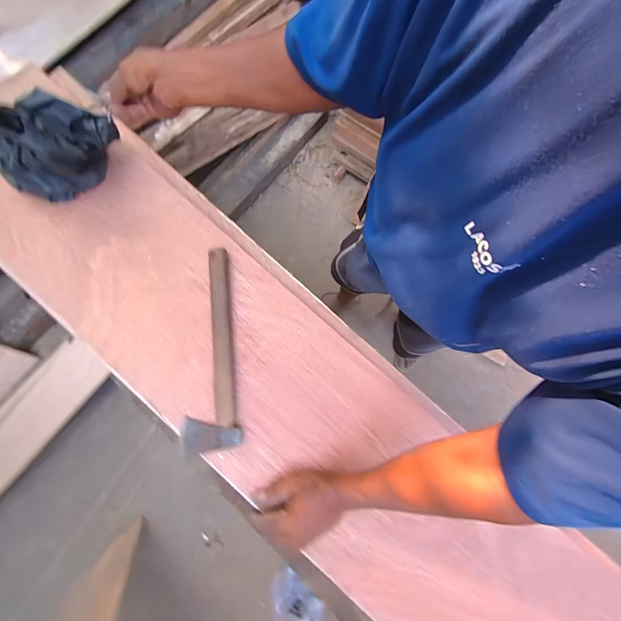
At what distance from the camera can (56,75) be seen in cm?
57.1

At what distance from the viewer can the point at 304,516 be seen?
42.9 cm

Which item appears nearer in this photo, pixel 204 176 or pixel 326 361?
pixel 326 361

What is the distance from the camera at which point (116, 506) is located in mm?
1107

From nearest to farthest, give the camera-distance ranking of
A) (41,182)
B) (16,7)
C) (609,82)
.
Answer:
(609,82)
(41,182)
(16,7)

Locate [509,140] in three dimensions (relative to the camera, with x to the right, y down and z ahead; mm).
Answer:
(121, -104, 174)

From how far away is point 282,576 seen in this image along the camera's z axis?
3.730 feet

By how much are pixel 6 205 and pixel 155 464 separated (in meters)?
1.044

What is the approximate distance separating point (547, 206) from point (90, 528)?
1.585 m

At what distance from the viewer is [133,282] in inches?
19.51

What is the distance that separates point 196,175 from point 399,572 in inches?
58.27

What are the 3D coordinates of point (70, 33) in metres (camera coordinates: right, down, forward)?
(-0.790, -0.914, 0.887)

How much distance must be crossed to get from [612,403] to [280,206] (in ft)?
4.496

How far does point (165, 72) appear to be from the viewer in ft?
1.223

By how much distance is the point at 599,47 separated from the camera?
12.9cm

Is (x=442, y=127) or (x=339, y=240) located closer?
(x=442, y=127)

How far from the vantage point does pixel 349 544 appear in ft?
1.558

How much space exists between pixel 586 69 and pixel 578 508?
1.039ft

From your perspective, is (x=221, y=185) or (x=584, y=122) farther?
(x=221, y=185)

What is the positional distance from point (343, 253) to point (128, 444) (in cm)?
116.2

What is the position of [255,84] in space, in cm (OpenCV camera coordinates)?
(-7.4, -30.3, 36.8)

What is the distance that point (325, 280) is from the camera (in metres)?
1.339

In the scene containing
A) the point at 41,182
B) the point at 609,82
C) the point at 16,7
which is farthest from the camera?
the point at 16,7
